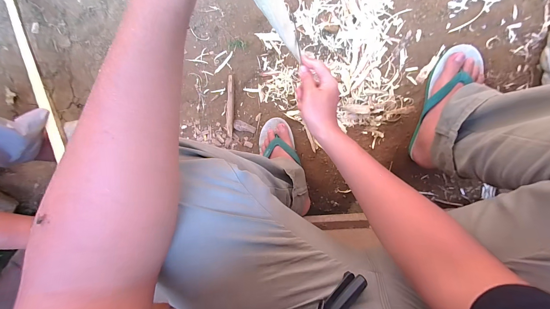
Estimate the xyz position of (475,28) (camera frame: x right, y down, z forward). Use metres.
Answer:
(0.425, -0.267, 0.507)

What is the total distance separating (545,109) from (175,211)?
1.587 feet

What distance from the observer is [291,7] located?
593 mm

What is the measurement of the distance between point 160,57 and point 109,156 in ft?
0.264

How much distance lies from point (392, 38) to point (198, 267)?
594mm

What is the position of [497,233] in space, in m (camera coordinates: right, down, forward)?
(0.247, 0.088, 0.267)

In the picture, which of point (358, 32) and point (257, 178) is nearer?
point (257, 178)

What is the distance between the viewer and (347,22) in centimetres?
55.2

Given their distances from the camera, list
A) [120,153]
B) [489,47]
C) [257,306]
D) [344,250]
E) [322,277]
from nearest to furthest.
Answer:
[120,153] < [257,306] < [322,277] < [344,250] < [489,47]

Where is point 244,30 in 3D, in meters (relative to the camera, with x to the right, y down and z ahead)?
(-0.081, -0.335, 0.646)

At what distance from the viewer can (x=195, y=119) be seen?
0.722 meters

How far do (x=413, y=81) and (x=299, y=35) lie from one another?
0.946 ft

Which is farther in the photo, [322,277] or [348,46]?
[348,46]

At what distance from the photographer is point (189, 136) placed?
73.0 cm

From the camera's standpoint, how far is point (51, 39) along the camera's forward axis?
2.420 ft

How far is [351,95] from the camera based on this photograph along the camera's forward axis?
57.4 cm

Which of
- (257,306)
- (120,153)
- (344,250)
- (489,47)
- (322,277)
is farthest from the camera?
(489,47)

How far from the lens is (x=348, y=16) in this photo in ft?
1.797

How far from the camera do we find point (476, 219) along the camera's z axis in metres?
0.299

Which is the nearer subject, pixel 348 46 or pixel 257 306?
pixel 257 306

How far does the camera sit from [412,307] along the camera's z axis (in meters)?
0.315

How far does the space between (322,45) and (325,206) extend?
425mm

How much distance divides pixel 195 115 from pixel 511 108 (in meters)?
0.696
